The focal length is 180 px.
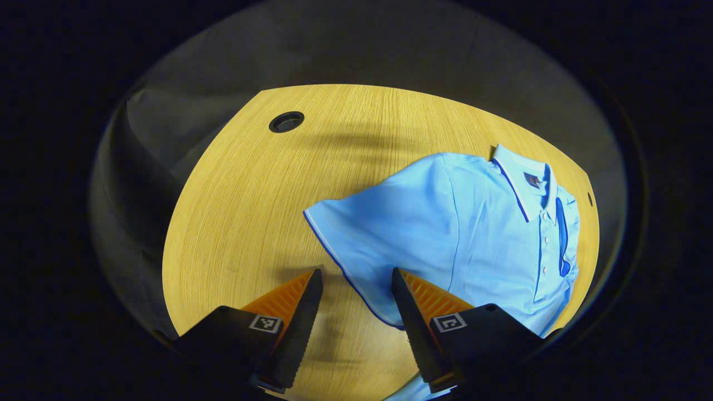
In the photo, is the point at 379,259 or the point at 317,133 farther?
the point at 317,133

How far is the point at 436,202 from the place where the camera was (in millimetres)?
163

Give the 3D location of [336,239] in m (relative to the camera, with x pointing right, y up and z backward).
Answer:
(-0.017, -0.033, -0.149)

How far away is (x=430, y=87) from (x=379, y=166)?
0.779 feet

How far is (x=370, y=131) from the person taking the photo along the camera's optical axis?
0.681 feet

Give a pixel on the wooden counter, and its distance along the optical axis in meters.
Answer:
(250, 194), 0.170 meters

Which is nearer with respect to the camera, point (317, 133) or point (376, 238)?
point (376, 238)

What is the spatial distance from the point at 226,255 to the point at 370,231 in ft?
0.490

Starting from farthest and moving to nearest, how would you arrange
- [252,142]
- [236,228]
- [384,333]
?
[252,142], [236,228], [384,333]

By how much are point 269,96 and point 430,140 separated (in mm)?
320

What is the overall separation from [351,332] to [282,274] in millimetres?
83

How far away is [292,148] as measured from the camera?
0.649 ft

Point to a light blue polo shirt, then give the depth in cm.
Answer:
(473, 234), 14.6 cm

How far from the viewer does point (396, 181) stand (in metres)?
0.173

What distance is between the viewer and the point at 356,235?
15.1cm

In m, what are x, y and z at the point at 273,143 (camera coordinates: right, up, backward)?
(-0.108, 0.092, -0.203)

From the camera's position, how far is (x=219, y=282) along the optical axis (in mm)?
126

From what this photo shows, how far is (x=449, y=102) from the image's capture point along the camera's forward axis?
24.5 centimetres

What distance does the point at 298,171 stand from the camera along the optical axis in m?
0.182
